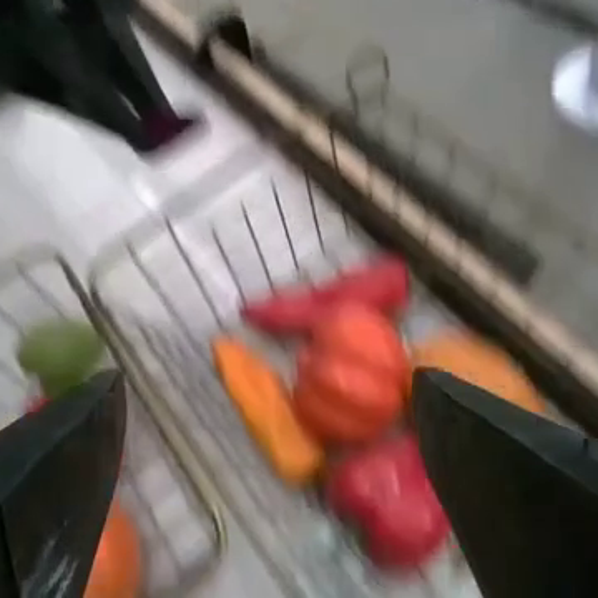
In the camera image, if the gripper moves a little to the right, is it moving away from or toward the red pepper located at (x=381, y=492)?
a: toward
b: away from
Answer: a: toward
A box must be placed so both the red pepper located at (x=381, y=492) and the carrot are to its right in the image. Which one should it sit just beside, the carrot or the red pepper located at (x=381, y=492)?
a: the carrot
b: the red pepper
Answer: a: the carrot
